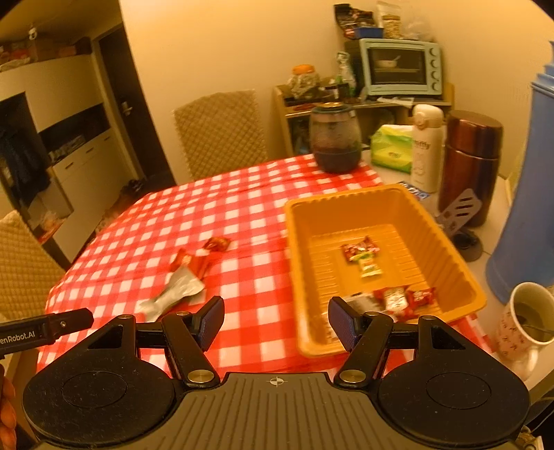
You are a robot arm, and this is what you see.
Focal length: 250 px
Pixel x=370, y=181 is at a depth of 55.1 centimetres.
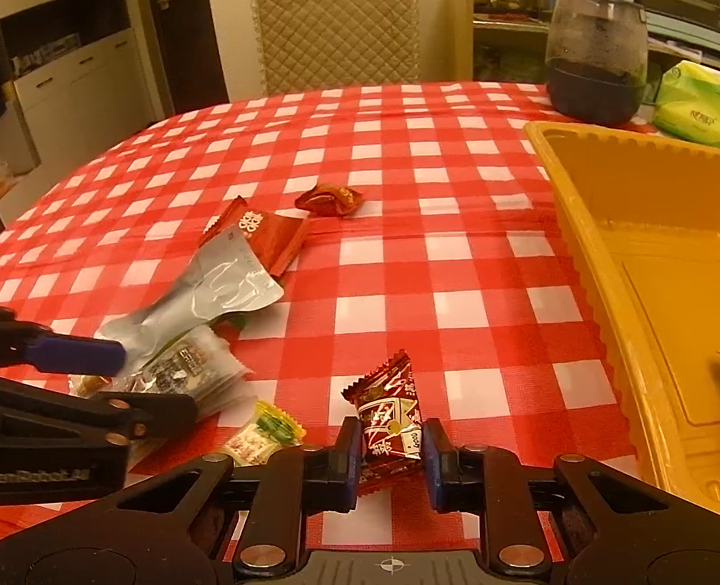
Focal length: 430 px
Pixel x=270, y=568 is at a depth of 5.3 centimetres.
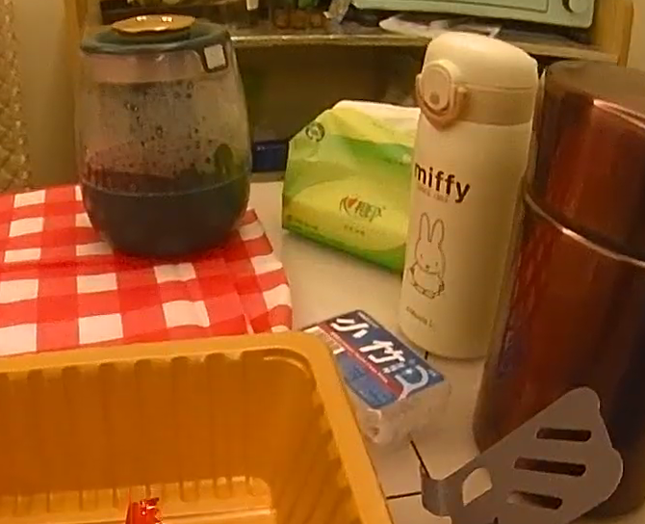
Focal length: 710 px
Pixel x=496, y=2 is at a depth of 114.2 centimetres.
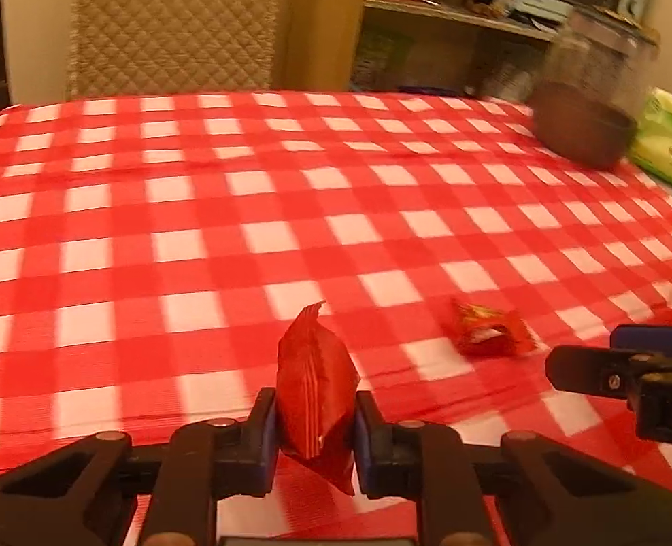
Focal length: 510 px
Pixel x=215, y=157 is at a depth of 36.6 centimetres.
